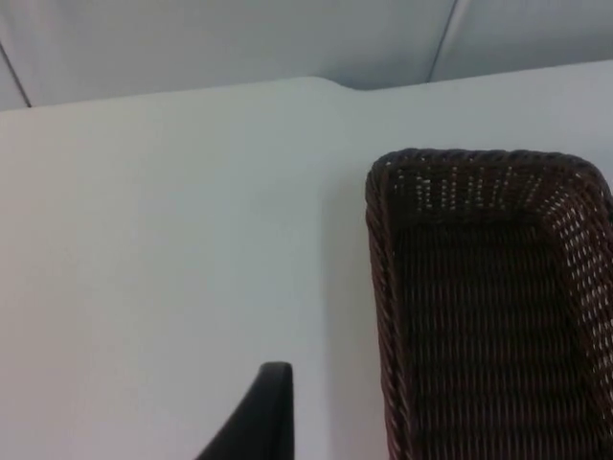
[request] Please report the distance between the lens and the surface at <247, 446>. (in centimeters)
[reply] 11.3 cm.
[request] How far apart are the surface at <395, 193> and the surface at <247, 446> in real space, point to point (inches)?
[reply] 14.7 in.
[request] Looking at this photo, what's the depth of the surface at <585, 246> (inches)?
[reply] 17.8 in.
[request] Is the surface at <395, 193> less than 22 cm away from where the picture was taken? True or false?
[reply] False.
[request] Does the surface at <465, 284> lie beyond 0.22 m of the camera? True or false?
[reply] True.
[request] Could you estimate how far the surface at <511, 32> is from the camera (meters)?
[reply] 0.608 m.
